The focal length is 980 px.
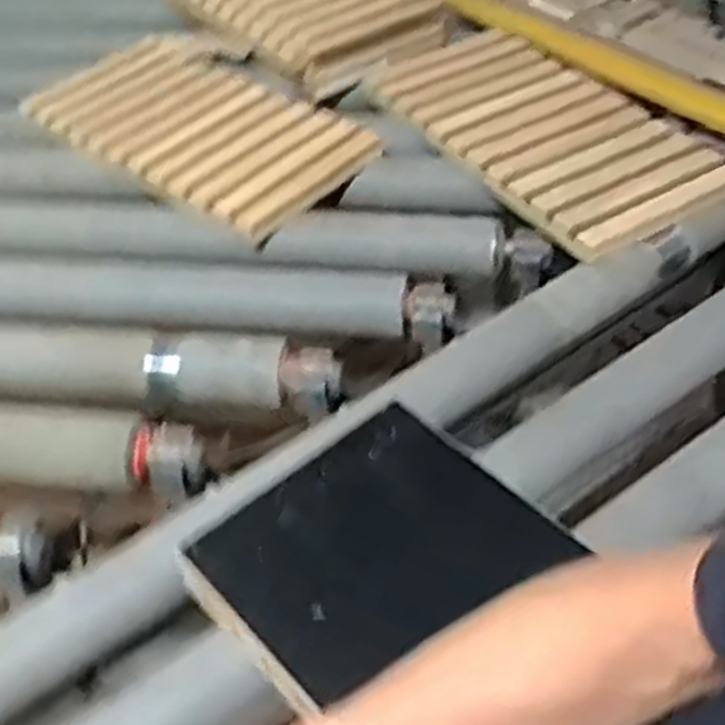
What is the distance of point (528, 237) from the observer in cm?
87.5

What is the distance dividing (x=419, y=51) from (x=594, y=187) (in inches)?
11.73

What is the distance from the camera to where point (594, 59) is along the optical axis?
97.8cm

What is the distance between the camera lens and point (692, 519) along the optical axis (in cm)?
66.3

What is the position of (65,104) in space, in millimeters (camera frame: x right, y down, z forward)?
(-307, -267, 992)

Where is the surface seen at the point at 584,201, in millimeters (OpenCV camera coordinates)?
(189, -138, 835)

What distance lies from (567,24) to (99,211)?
511 millimetres

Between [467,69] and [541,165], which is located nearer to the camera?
[541,165]

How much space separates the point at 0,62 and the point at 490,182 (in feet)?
2.286

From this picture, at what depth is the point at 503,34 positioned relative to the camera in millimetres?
1039

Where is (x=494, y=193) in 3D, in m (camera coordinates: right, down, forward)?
(0.120, -0.155, 0.892)

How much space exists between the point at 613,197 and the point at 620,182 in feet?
0.092

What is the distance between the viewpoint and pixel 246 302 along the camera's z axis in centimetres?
86.4

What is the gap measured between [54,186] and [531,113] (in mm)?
473

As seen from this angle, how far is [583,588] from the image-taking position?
441 mm

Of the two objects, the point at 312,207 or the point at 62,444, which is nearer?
the point at 62,444

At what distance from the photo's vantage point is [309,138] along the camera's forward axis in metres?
0.937

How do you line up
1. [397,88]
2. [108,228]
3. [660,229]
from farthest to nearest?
[397,88]
[108,228]
[660,229]

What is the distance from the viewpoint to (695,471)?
67.8cm

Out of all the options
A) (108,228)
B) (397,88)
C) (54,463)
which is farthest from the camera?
(397,88)

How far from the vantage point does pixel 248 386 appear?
77.6cm

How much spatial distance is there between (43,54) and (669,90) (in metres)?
0.741

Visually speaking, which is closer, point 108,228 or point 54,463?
point 54,463
